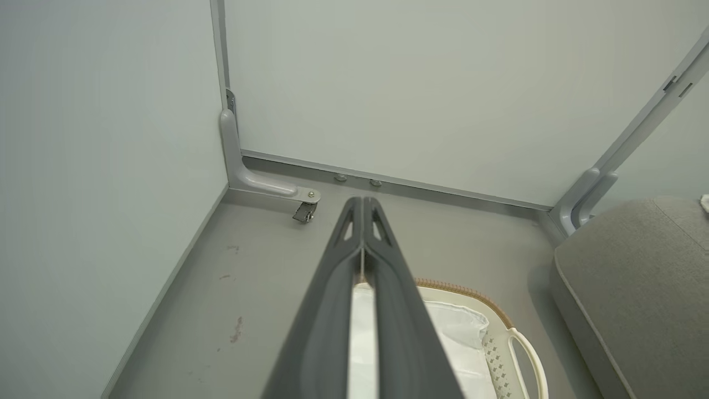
point (407, 213) vs point (209, 296) nearer = Point (209, 296).
lens-to-point (150, 202) distance = 34.5 centimeters.
depth at point (164, 309) = 46.5 centimeters.
greater camera distance (point (614, 95), point (632, 164)) = Point (632, 164).
measured depth of point (303, 111) = 63.2 centimeters.
point (614, 95) distance from point (632, 164) = 25.5 centimeters.
